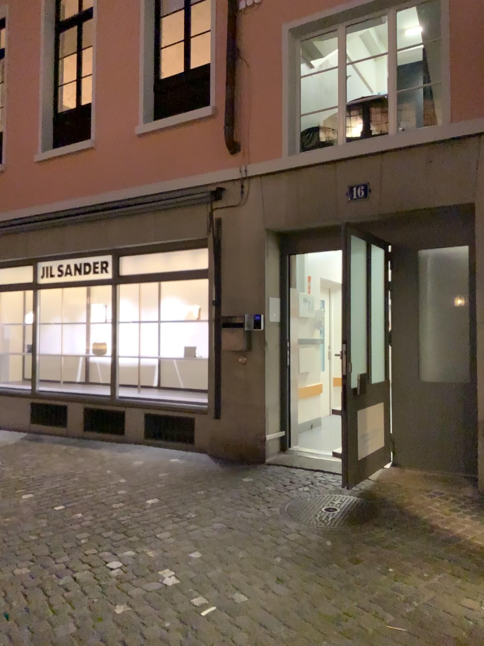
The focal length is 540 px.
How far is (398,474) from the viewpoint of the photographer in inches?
194

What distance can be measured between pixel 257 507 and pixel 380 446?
1389mm

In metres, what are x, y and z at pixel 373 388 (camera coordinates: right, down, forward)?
(1.12, 0.62, 4.58)

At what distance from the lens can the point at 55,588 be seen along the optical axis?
2.89 metres

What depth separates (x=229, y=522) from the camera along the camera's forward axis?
378cm

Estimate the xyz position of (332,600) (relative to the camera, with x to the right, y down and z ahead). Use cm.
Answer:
(46, 142, 269)

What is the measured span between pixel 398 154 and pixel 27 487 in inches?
174

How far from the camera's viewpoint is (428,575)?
293 centimetres

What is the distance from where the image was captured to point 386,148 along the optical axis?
4.92 meters

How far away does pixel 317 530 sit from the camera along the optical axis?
3.62m

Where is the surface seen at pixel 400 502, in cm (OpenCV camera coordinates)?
(124, 144, 416)

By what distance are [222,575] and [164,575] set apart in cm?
32

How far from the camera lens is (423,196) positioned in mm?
4695

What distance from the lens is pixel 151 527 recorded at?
3.71m

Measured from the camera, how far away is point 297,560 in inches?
124
